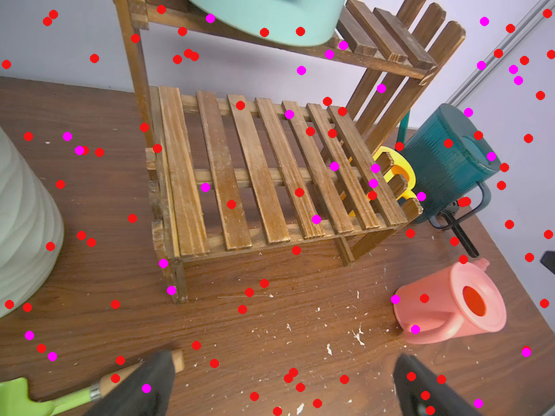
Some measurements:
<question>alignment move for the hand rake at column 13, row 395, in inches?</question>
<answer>left 10.3, down 5.9</answer>
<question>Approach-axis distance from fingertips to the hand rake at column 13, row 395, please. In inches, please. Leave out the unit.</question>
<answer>2.7</answer>
